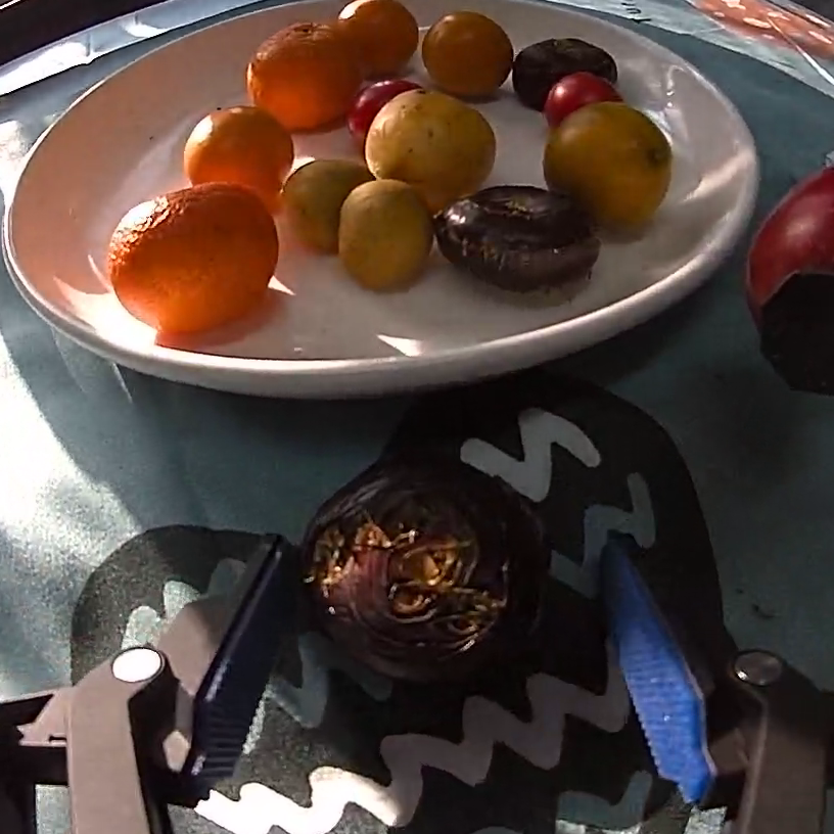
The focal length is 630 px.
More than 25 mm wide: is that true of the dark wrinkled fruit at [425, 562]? Yes
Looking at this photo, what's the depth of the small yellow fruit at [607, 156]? 159 mm
